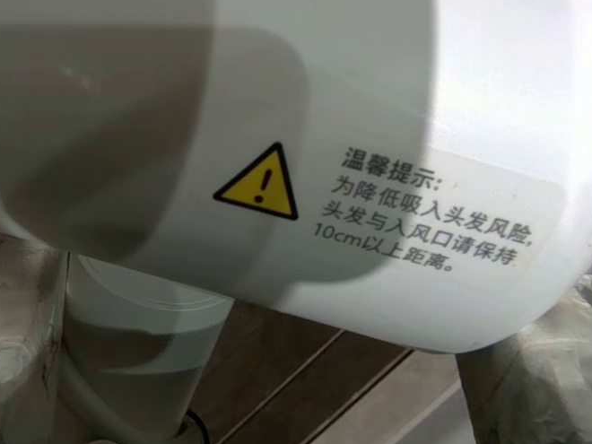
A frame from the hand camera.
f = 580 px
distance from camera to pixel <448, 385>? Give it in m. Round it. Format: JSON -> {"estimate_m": 0.40}
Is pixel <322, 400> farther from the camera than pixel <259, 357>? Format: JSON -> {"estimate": false}
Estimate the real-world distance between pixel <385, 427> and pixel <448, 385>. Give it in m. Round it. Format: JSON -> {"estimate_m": 0.05}
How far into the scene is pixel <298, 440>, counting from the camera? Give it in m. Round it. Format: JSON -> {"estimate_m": 0.39}
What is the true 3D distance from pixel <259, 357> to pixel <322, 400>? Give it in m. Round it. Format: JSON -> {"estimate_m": 0.09}
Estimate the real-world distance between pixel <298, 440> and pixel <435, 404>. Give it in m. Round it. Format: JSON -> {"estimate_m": 0.09}
